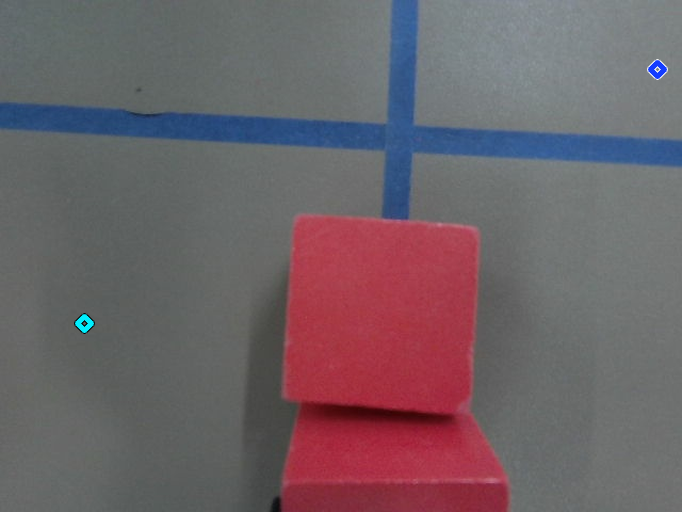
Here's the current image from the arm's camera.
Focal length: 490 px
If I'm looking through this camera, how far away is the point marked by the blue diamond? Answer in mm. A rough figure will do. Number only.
181

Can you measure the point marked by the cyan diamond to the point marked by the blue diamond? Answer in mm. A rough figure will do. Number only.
233

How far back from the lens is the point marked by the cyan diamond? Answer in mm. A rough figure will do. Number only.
184

